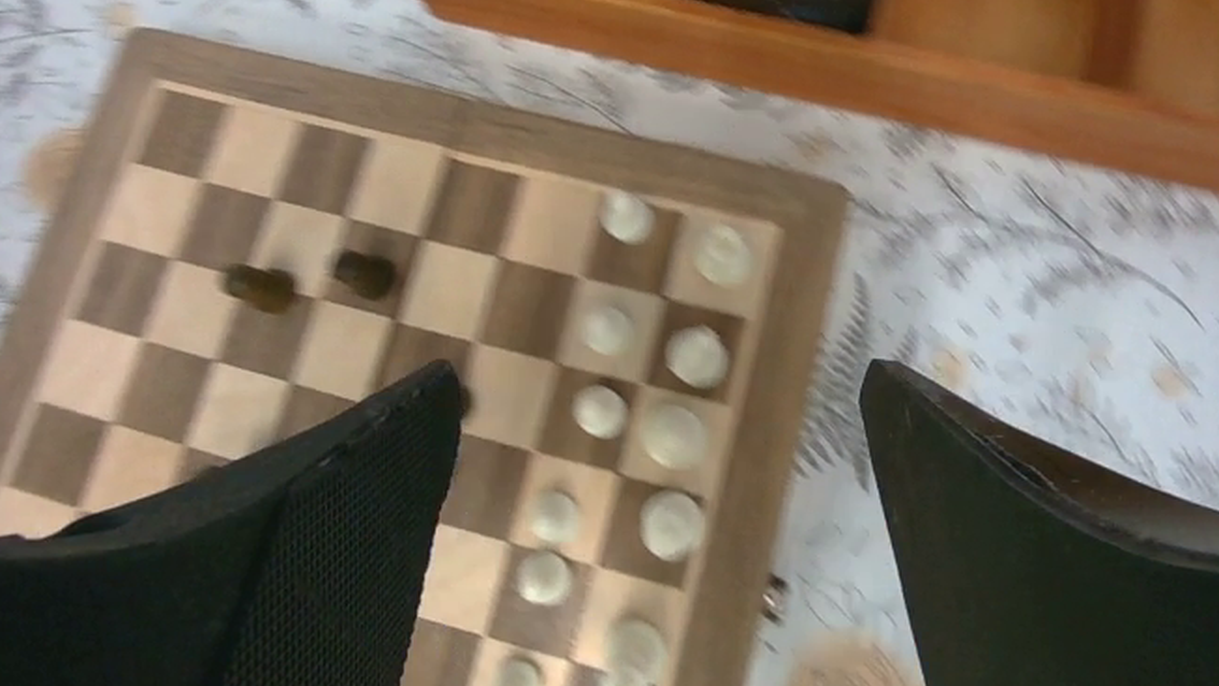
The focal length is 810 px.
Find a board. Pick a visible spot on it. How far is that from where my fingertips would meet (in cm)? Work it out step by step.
Where the fingertips would meet: pixel (663, 381), depth ≈ 14.9 cm
Board: pixel (266, 161), depth ≈ 29.6 cm
Forward = object depth − fingertip depth = 29.6 − 14.9 = 14.7 cm
Right of the fingertips ≈ -14.7 cm
Down from the fingertips ≈ -6.3 cm
Distance = √(forward² + right² + down²) = √(14.7² + (-14.7)² + (-6.3)²) = 21.7 cm
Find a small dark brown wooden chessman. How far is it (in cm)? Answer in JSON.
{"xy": [260, 286], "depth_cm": 27.4}
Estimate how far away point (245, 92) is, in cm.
30.2
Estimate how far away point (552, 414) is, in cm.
27.3
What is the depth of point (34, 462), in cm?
28.2
